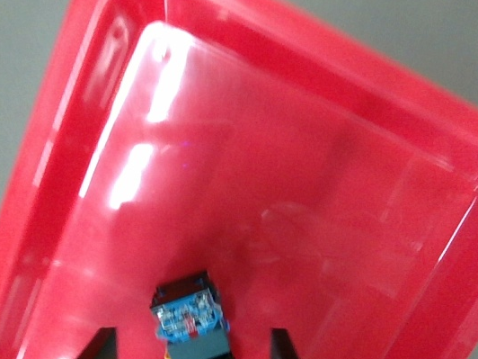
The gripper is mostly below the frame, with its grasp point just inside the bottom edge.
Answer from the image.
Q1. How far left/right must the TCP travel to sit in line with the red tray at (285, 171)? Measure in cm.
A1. Right 4.9 cm.

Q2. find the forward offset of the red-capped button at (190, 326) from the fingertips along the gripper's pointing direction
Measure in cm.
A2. 1.5 cm.

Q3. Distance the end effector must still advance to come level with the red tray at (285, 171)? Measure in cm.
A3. 3.8 cm.

